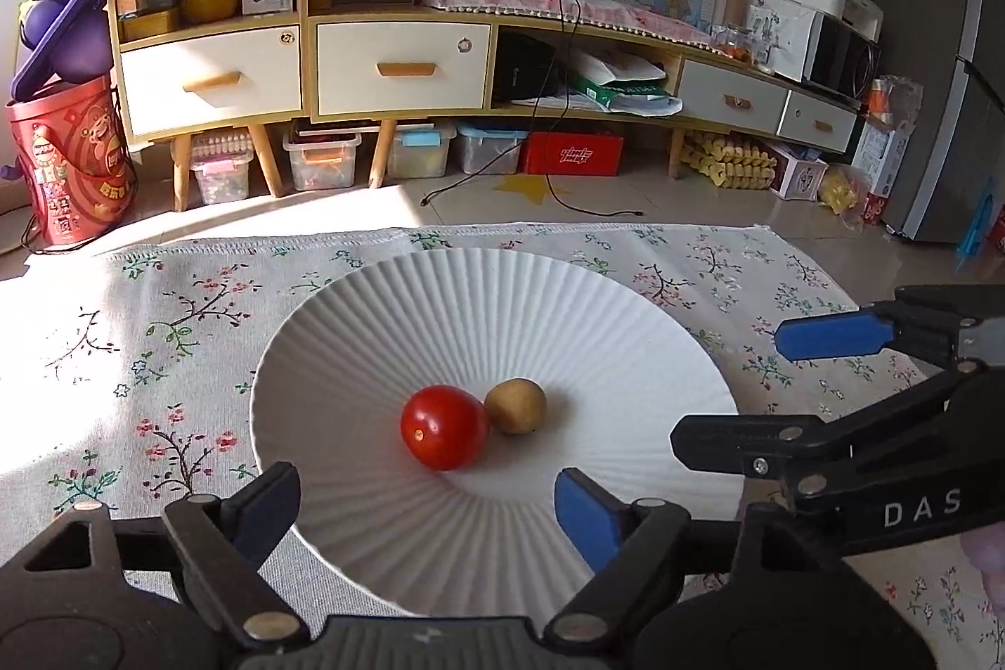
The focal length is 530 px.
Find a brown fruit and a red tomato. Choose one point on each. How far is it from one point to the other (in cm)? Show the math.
Brown fruit: at (515, 404), depth ≈ 22.6 cm
Red tomato: at (445, 423), depth ≈ 20.7 cm
Offset in the image plane ≈ 3.2 cm
Depth offset = 22.6 − 20.7 = 1.9 cm
Straight-line distance = √(offset in the image plane² + depth offset²) = √(3.2² + 1.9²) = 3.7 cm
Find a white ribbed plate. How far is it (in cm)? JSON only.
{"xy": [472, 540], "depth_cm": 18.5}
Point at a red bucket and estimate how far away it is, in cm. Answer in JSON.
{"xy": [66, 134], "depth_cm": 81.4}
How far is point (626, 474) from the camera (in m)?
0.211
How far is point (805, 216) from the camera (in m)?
1.368
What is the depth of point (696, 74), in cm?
110.3
